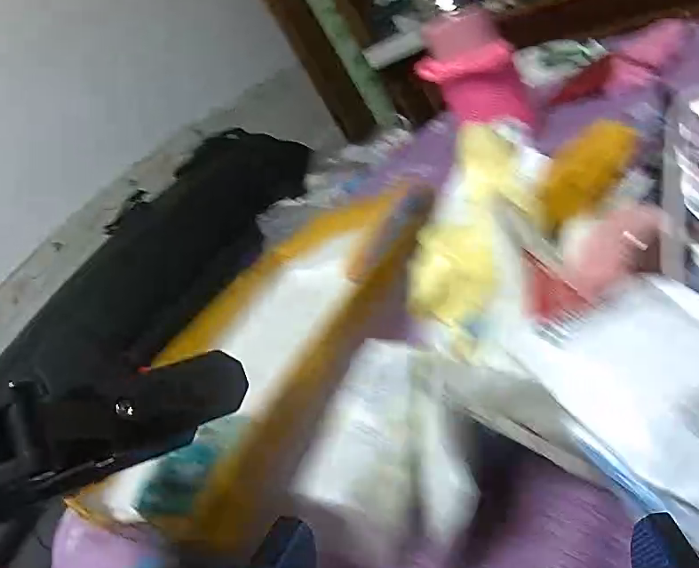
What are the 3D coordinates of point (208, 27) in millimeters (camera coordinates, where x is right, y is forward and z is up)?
(-510, 1680, 871)

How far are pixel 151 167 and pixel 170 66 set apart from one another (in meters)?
0.34

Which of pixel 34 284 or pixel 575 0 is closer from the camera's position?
pixel 575 0

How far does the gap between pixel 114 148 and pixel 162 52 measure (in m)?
0.35

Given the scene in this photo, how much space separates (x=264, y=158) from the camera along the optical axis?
1.58m

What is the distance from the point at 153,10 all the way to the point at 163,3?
45mm

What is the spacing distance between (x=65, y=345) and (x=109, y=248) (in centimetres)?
29.1

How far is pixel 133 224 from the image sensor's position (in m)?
1.39

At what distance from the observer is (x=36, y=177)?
1.34 meters

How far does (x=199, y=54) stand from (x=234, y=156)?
45.0 cm

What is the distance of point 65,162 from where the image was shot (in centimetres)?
139.7

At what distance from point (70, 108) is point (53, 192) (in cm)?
24.8

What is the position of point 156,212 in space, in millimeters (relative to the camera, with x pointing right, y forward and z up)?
(-520, 1406, 204)

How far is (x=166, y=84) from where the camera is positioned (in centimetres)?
160.4

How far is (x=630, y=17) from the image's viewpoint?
102.2cm

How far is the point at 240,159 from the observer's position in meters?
1.54

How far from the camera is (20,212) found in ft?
4.29

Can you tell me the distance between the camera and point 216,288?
1.38 meters

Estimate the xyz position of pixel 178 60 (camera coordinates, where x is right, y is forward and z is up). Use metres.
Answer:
(-0.577, 1.626, 0.731)
